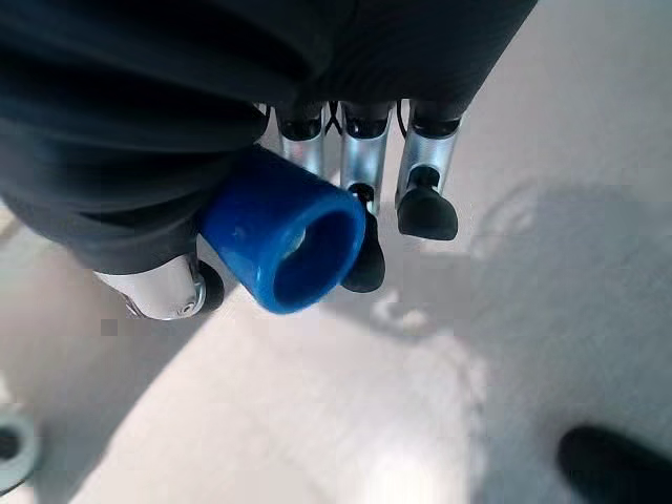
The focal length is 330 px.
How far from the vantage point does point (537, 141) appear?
0.451 meters

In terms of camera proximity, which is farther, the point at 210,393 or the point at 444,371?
the point at 210,393

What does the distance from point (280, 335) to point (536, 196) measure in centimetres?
36.8

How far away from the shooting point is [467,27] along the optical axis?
7.3cm

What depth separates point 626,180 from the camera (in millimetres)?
395

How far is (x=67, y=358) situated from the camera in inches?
20.15

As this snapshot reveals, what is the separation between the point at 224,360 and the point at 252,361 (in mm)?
42

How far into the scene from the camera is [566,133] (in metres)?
0.443

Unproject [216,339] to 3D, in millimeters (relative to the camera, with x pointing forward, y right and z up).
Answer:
(454, -141, -98)

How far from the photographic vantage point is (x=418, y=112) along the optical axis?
0.394ft

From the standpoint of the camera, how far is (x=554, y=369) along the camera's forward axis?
0.340 m

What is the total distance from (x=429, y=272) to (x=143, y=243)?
384 mm

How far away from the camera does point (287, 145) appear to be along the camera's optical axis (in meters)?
0.141

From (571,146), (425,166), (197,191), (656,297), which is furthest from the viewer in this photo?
(571,146)

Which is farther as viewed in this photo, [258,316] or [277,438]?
[258,316]

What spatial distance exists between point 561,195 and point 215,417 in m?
0.506

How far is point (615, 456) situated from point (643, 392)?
6.6 centimetres

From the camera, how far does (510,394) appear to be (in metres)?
0.342

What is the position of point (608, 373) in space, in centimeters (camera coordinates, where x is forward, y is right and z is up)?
(32.5, 28.2, -10.3)

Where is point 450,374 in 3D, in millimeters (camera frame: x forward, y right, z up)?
(363, 142, -116)

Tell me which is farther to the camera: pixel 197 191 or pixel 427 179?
pixel 427 179

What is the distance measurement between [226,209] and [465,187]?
17.13 inches

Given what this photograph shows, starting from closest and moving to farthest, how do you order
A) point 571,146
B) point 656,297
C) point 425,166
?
1. point 425,166
2. point 656,297
3. point 571,146
